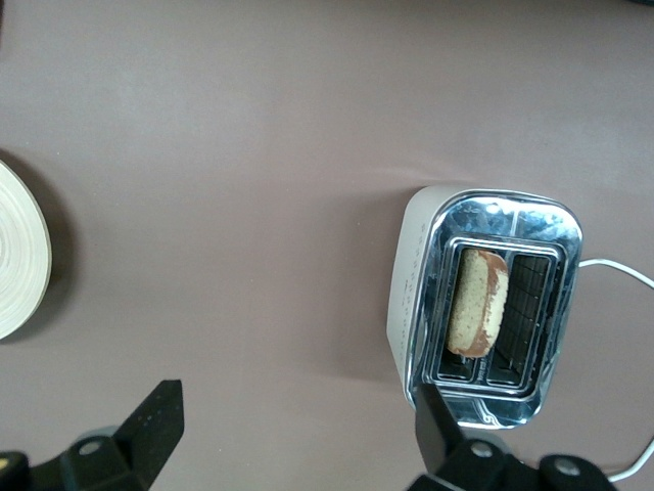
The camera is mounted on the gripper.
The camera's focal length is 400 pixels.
| depth reading for the speckled bread located at column 478, row 302 (centimetres) | 37.3 |
| depth to the round wooden plate located at column 18, row 256 (centimetres) | 53.5 |
| measured depth of point column 258, row 254 (centimetres) | 56.7 |
| estimated 3D distance, point column 15, row 125 to point column 361, row 327 (centimetres) | 55.8 |
| depth to the cream-white toaster located at column 415, row 298 (centimetres) | 40.0 |
| 3D dist the speckled bread located at column 478, row 302 to the round wooden plate located at column 18, row 256 (centimetres) | 59.0 |
| further back: point column 586, row 466 or point column 287, row 433 | point column 287, row 433 |
